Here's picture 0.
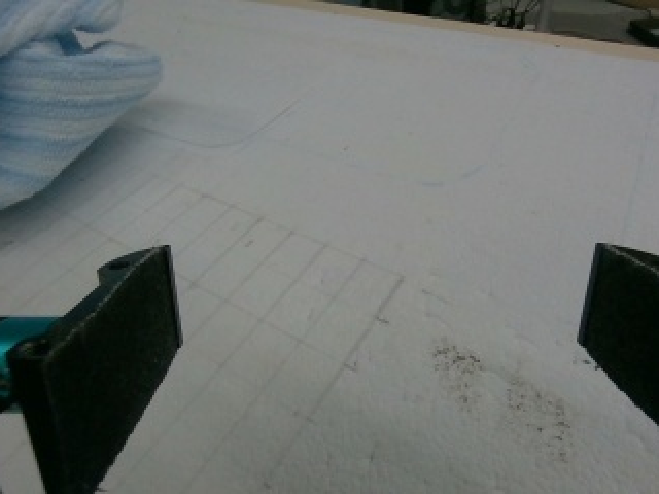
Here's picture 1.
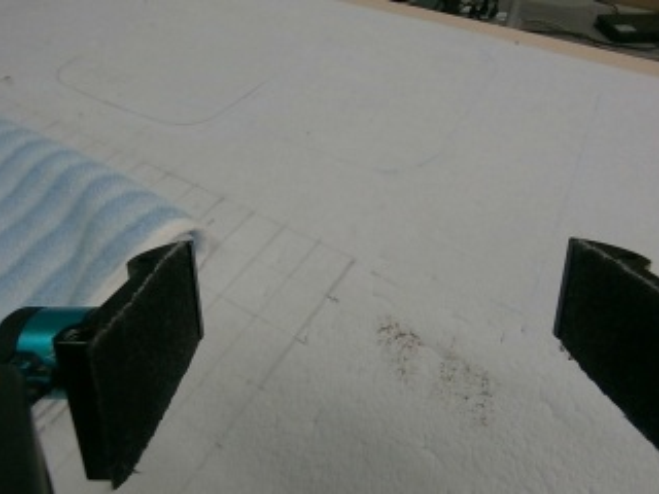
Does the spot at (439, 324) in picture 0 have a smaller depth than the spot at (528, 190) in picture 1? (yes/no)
yes
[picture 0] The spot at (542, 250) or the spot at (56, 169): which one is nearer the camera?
spot at (542, 250)
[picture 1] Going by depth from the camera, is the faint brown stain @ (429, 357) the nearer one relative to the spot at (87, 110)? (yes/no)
yes
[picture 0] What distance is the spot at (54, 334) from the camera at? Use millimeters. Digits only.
63
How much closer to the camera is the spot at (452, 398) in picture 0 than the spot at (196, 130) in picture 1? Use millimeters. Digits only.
121
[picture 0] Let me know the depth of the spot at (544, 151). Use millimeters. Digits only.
243
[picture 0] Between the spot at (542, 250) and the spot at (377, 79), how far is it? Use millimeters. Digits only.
183
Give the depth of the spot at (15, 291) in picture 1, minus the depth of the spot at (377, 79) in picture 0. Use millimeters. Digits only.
-128
